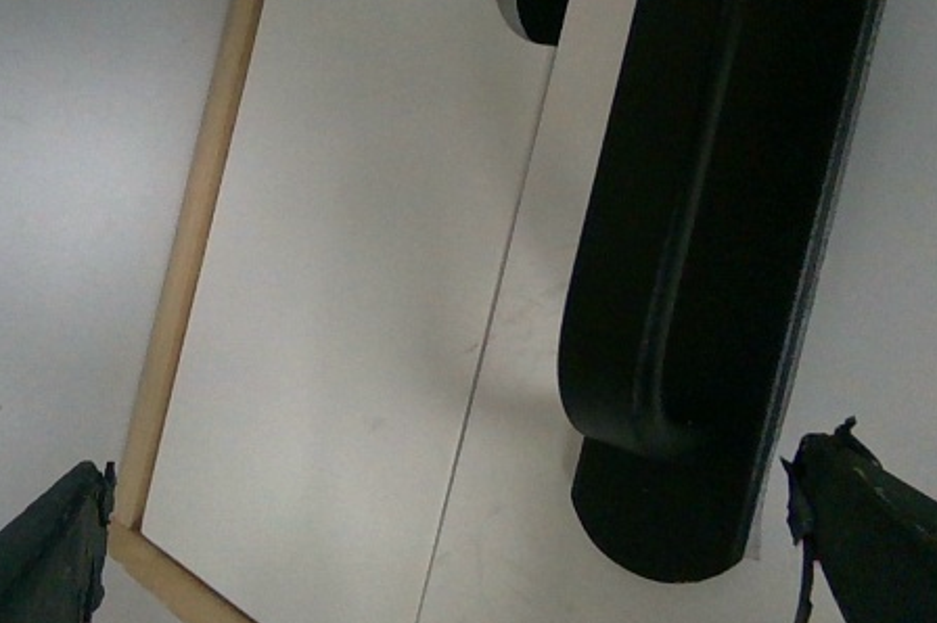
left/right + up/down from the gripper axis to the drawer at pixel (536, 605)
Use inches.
The gripper should go 0.9 in to the right and 1.7 in down.

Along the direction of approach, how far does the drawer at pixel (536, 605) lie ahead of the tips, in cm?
1.4 cm from the fingertips.

